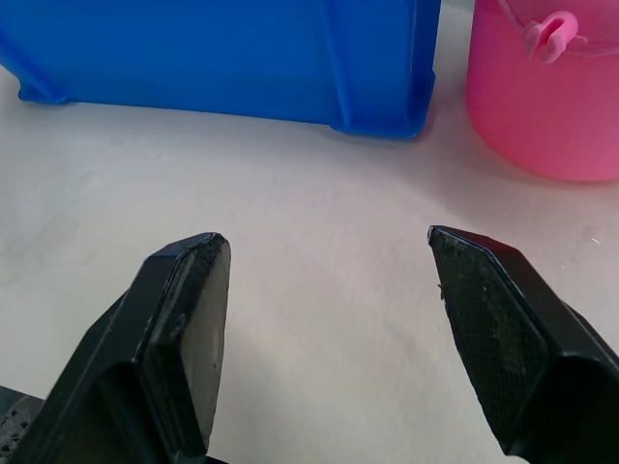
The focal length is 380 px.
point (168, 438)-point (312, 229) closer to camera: point (168, 438)
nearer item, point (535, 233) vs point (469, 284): point (469, 284)
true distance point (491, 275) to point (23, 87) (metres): 0.358
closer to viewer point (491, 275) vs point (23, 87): point (491, 275)
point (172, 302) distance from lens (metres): 0.063
